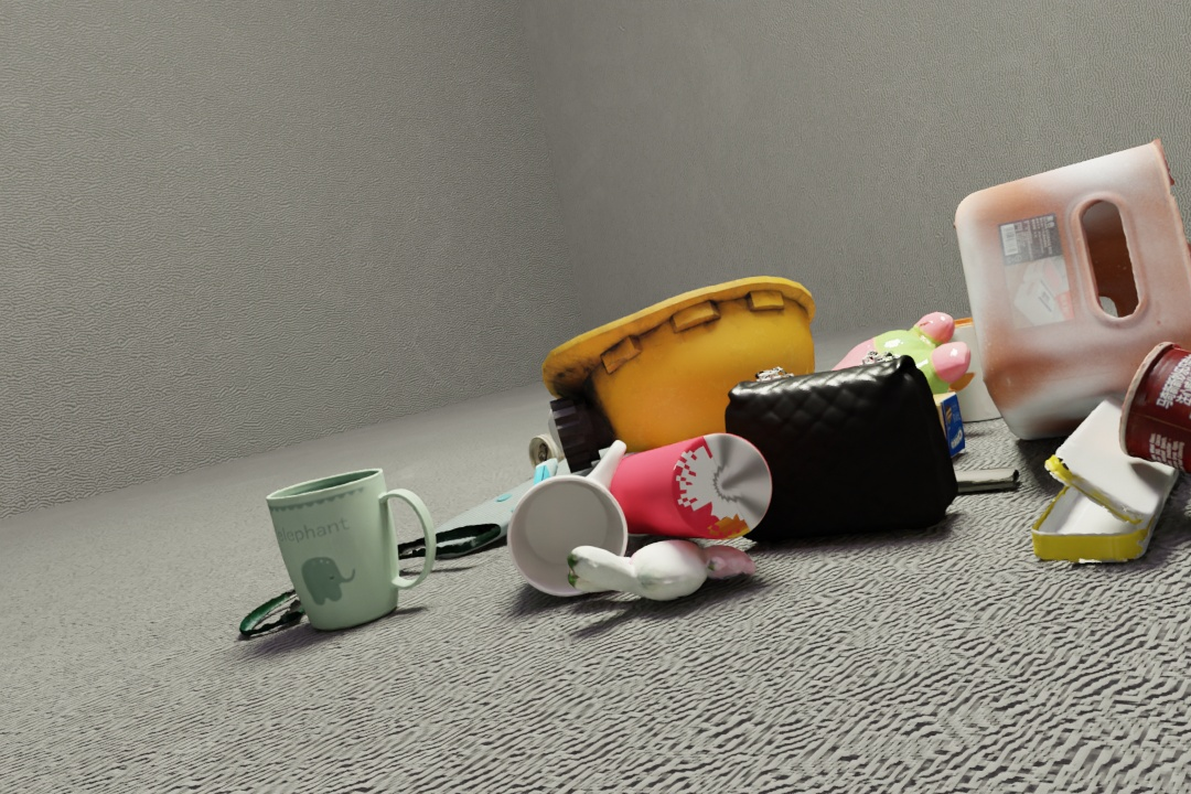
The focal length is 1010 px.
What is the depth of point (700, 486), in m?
0.700
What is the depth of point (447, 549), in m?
0.833
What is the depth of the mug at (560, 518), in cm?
72.6
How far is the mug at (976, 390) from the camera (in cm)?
109.8
